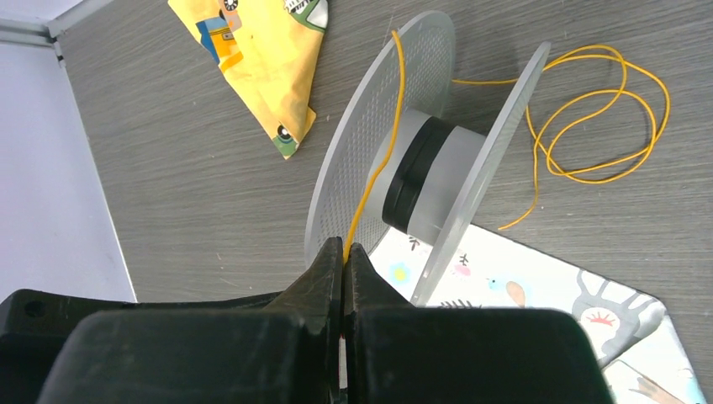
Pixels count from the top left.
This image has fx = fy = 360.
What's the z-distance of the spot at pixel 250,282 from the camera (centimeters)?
50.9 cm
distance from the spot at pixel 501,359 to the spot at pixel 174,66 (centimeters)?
54.2 cm
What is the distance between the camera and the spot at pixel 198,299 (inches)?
22.6 in
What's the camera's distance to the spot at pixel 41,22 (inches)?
23.1 in
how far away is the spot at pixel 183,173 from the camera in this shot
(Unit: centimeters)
51.5 cm
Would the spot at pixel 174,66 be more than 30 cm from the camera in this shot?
yes
